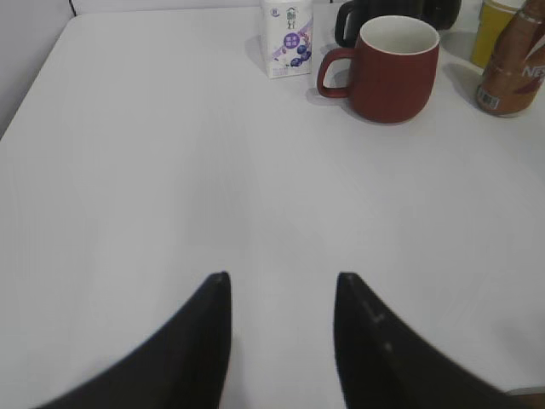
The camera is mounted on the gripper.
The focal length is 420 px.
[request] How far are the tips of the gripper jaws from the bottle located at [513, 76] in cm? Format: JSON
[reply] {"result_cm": 41}
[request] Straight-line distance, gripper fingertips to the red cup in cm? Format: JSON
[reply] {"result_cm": 33}
